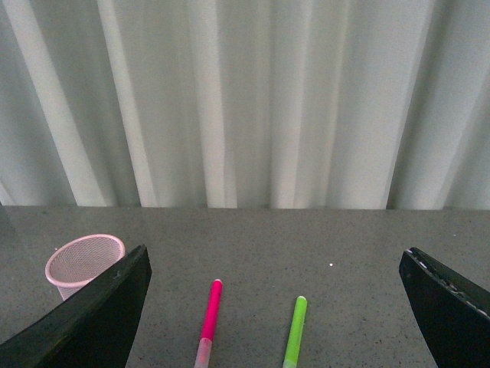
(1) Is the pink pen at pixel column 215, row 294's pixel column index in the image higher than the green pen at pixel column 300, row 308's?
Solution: no
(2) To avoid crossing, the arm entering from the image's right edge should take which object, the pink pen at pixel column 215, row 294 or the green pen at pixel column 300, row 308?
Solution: the green pen
